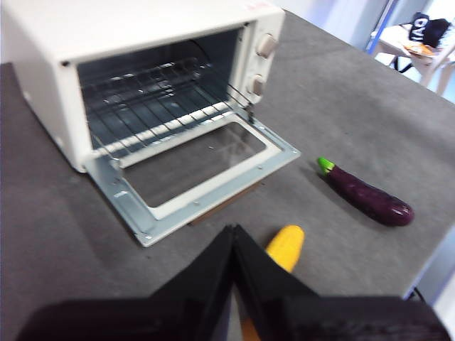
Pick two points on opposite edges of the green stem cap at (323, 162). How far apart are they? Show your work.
Real size ~ 3.0 cm
Edge pixels: (318, 158), (331, 170)
Size in pixels = sqrt((331 - 318)**2 + (170 - 158)**2) = 18 px
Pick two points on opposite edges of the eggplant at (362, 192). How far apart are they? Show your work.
Real size ~ 4.1 cm
Edge pixels: (355, 206), (367, 184)
Size in pixels = sqrt((367 - 355)**2 + (206 - 184)**2) = 25 px
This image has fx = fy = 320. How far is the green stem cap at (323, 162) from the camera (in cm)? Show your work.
Distance from the camera = focal length * real size / size in pixels = 320 * 3.0 / 18 = 53.3 cm
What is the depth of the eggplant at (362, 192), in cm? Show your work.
Distance from the camera = focal length * real size / size in pixels = 320 * 4.1 / 25 = 52.5 cm
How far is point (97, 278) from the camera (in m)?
0.394
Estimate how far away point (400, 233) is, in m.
0.510
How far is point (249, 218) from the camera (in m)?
0.483
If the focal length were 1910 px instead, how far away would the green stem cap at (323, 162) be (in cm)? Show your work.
Distance from the camera = focal length * real size / size in pixels = 1910 * 3.0 / 18 = 318.3 cm
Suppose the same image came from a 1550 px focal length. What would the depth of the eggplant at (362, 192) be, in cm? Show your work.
Distance from the camera = focal length * real size / size in pixels = 1550 * 4.1 / 25 = 254.2 cm
